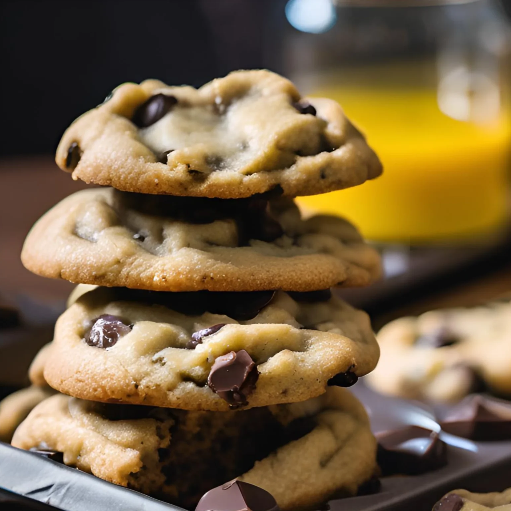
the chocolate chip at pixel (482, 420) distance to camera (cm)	35
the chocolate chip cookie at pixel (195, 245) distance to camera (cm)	31
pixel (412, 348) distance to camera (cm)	42
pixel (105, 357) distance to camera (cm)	30
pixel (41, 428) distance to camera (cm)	32
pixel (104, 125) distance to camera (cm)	32
